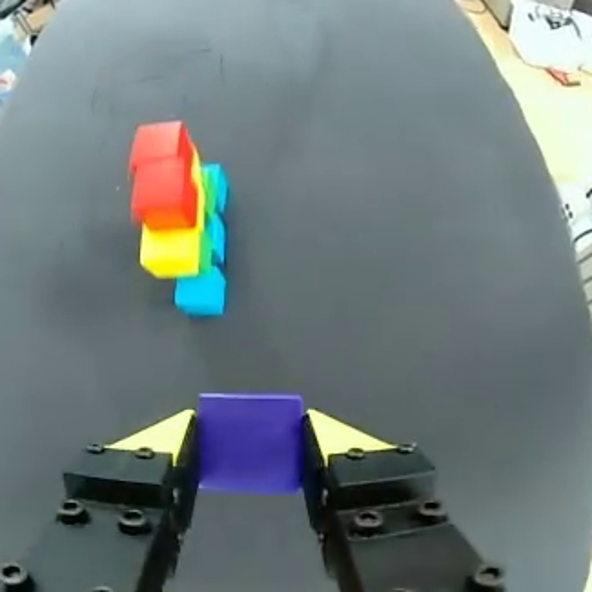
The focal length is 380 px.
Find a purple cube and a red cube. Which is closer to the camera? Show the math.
Purple cube: at (250, 430), depth ≈ 10.0 cm
Red cube: at (164, 199), depth ≈ 20.4 cm
Depths: 10.0 < 20.4
Closer: purple cube
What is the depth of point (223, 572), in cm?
23.1
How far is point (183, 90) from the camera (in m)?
0.394
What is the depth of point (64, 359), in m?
0.309
